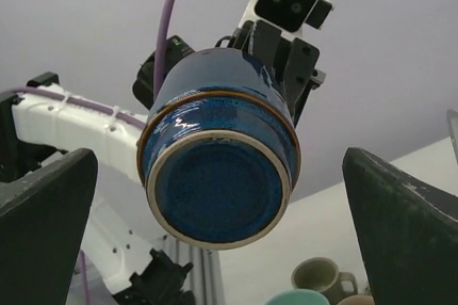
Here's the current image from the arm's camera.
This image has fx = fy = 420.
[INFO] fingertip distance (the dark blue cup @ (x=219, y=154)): 12 millimetres.
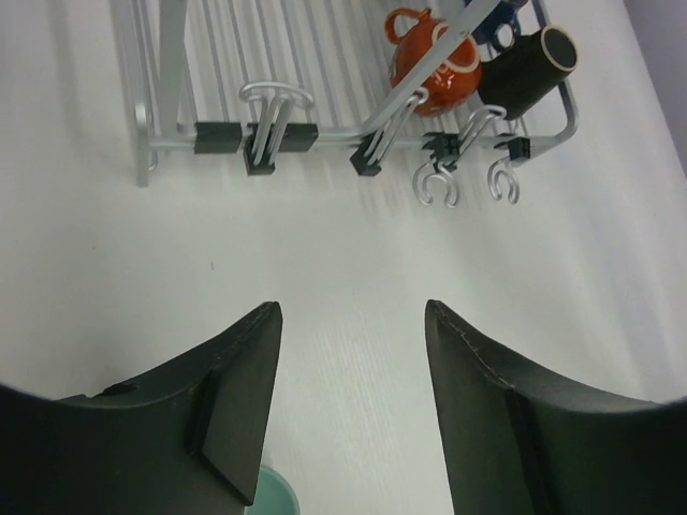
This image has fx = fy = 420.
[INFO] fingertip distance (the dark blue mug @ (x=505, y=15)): 416 millimetres.
